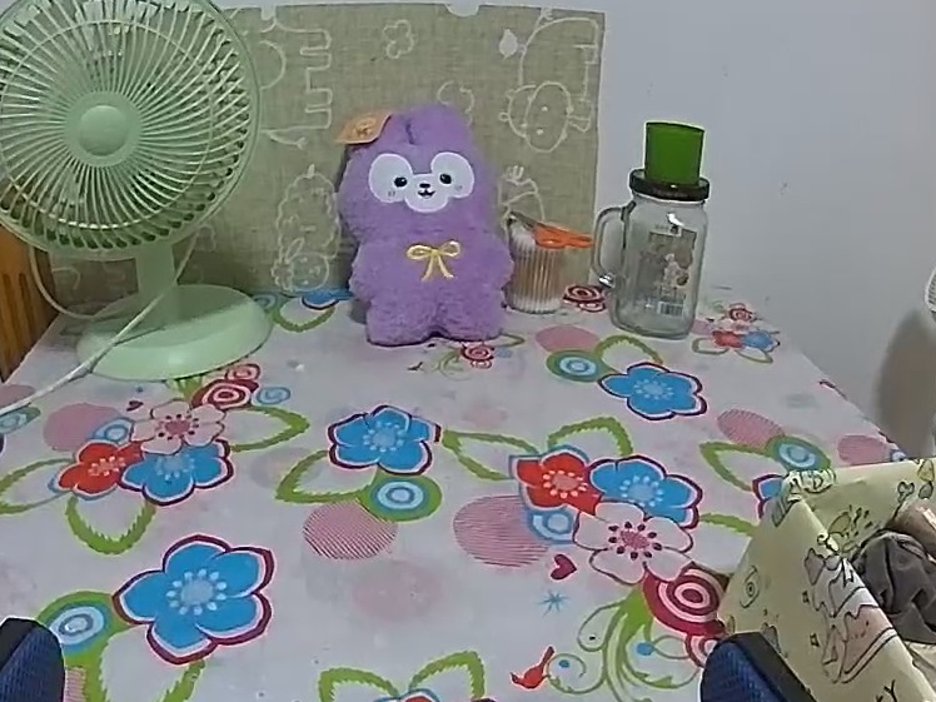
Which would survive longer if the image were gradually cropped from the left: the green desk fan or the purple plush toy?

the purple plush toy

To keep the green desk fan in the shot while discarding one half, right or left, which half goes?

right

